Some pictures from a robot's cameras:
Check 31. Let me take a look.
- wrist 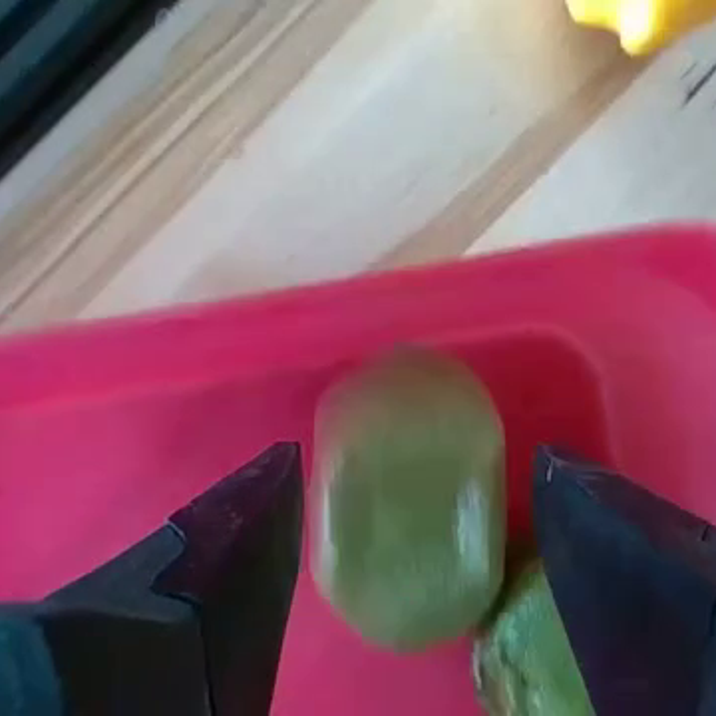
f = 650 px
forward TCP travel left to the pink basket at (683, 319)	1.9 inches
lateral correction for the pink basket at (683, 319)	right
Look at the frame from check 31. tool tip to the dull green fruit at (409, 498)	0.3 inches
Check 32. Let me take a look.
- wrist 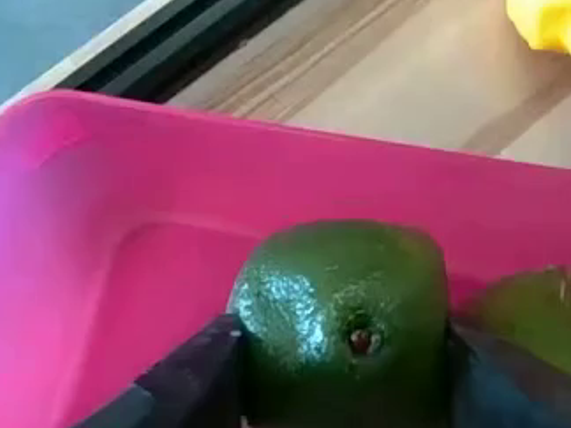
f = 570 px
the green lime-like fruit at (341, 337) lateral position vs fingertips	0.1 inches left
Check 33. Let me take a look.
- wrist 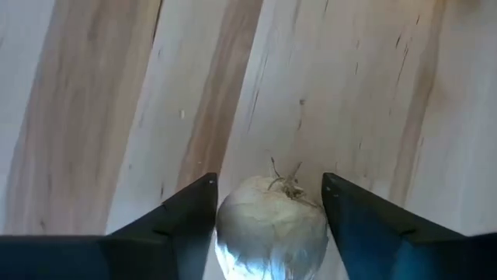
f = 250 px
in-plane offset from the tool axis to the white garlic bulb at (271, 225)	0.1 inches left and 0.1 inches down
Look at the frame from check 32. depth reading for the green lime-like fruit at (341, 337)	3.5 inches
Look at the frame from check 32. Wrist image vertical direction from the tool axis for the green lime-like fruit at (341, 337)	up
